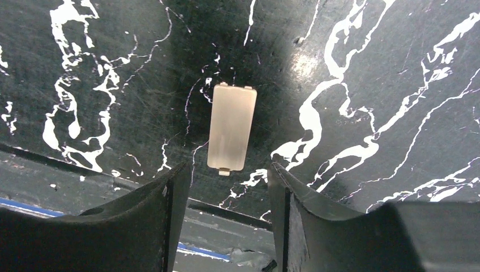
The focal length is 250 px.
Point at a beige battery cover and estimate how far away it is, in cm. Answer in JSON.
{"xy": [234, 98], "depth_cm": 13.5}
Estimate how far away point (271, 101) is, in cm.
14.1
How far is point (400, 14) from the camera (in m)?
0.111
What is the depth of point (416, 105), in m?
0.140
